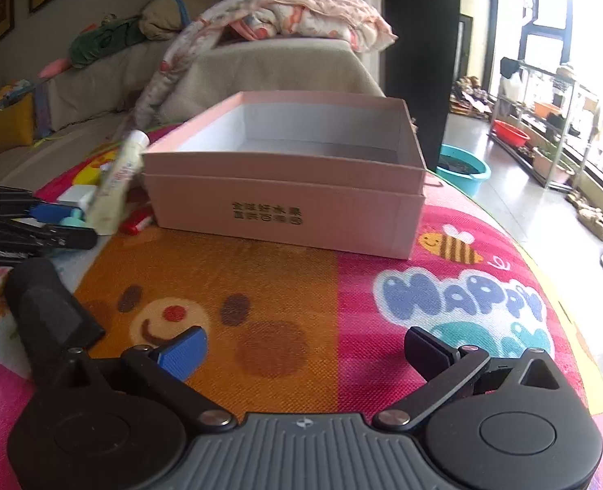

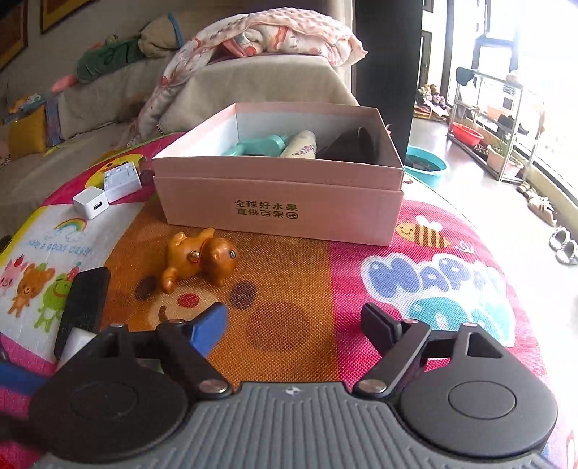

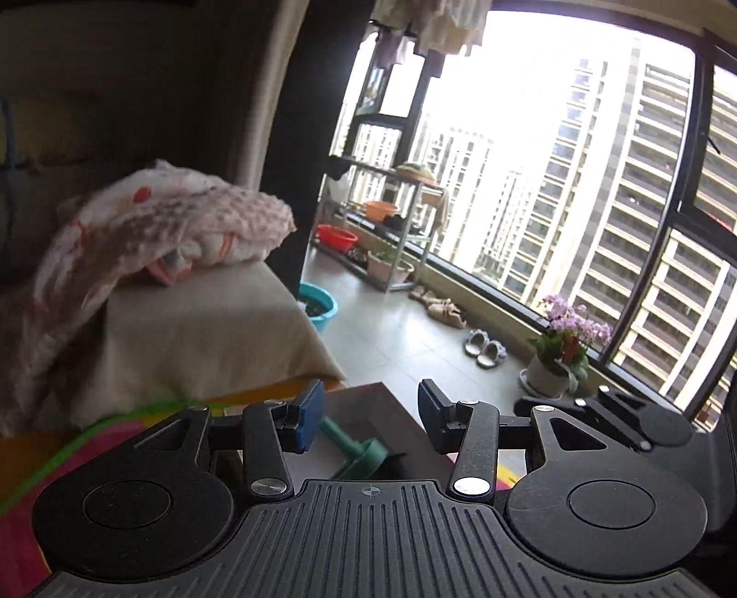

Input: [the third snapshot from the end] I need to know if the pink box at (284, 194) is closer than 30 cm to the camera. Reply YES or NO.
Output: YES
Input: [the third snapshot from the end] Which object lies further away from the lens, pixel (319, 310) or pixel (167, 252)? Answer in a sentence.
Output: Between pixel (319, 310) and pixel (167, 252), the one lying at greater depth is pixel (167, 252).
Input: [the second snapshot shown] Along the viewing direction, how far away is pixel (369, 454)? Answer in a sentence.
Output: The distance from the camera to pixel (369, 454) is 3.5 cm.
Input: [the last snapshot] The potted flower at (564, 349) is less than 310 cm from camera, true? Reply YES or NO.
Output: YES
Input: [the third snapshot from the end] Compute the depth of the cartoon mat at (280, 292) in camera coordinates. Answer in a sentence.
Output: The cartoon mat at (280, 292) is at a depth of 18.2 cm.
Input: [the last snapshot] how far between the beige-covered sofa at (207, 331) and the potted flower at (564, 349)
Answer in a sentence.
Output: A string stretched from the beige-covered sofa at (207, 331) to the potted flower at (564, 349) would measure 163.1 cm.
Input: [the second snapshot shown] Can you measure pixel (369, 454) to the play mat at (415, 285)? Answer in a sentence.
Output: The direct distance between pixel (369, 454) and the play mat at (415, 285) works out to 16.1 cm.
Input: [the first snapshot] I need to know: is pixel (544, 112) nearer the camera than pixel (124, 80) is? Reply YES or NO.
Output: NO
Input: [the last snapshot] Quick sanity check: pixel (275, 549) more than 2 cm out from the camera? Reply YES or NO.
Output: YES
